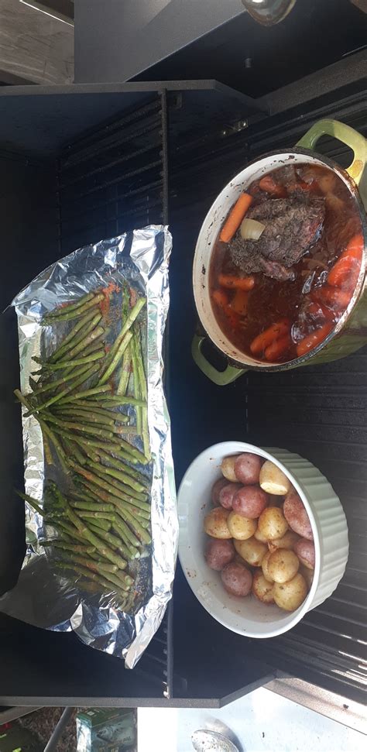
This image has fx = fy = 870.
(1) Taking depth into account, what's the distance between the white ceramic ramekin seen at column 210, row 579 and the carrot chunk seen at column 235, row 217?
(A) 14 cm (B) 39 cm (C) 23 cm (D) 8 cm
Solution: B
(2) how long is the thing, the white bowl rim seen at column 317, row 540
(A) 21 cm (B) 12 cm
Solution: A
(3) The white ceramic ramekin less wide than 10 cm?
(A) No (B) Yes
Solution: A
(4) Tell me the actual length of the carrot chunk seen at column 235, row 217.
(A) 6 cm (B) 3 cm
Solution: A
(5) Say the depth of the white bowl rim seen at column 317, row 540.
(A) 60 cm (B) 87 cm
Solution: B
